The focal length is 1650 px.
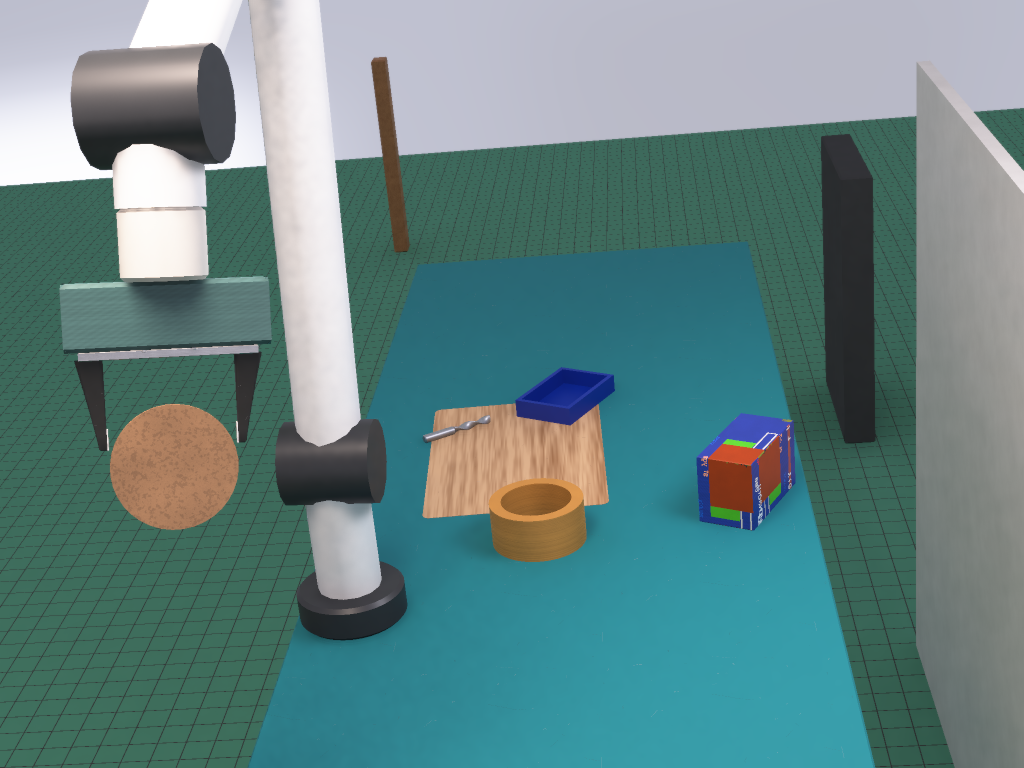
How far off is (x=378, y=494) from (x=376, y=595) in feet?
0.348

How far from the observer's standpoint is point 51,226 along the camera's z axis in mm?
6007

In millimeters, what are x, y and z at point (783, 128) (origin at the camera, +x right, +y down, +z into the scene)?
(1039, -978, 6334)

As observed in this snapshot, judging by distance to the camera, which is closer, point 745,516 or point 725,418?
point 745,516

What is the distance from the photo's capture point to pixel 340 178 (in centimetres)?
625.6

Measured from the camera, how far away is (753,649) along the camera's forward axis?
1.542 meters

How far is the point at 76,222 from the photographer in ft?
19.770

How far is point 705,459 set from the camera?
5.746 feet

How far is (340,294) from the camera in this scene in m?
1.549

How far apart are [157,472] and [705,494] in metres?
0.752

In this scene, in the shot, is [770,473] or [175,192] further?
[770,473]

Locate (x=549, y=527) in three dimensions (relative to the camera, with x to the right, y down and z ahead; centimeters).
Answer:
(3.9, 14.9, 172.3)

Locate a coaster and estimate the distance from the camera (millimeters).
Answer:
(174, 466), 1177 millimeters

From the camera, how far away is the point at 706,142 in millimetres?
6248

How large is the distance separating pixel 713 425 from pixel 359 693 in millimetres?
659

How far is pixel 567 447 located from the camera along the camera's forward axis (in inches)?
78.42

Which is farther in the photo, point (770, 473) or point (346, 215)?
point (346, 215)
